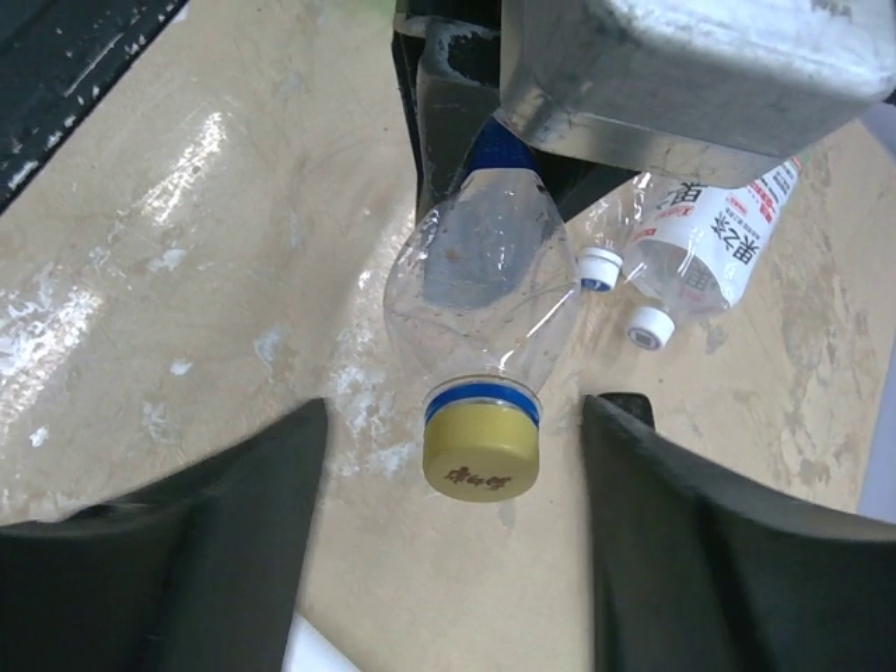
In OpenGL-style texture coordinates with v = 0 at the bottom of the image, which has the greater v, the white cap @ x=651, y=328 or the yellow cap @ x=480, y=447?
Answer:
the white cap
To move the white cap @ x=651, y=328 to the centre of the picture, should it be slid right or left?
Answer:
left
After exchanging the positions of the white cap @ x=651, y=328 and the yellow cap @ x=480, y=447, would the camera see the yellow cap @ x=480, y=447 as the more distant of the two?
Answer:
yes
